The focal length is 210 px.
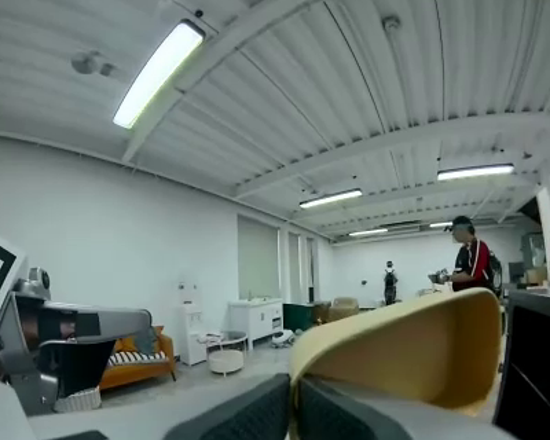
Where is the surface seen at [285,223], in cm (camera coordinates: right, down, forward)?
(25.5, 8.0, 522.1)

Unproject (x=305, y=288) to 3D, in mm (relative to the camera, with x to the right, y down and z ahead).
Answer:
(838, 1833, 5384)

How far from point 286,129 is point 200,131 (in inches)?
38.56

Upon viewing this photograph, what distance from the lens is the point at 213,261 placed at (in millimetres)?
3341

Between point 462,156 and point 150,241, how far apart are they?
4570mm

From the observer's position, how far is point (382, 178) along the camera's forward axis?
3.37 meters

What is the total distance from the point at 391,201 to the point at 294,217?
216.7 cm

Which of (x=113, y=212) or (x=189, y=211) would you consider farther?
(x=189, y=211)

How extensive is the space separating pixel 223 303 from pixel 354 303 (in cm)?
309.2

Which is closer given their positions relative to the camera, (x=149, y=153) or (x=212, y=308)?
(x=149, y=153)

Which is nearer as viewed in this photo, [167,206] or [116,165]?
[116,165]

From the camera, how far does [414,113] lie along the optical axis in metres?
1.96

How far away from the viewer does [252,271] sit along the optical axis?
157.45 inches

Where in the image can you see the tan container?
(428, 341)

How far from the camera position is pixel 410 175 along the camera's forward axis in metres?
3.17

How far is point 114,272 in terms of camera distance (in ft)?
7.12

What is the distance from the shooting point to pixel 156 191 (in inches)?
113.34

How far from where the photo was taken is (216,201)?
3709 millimetres
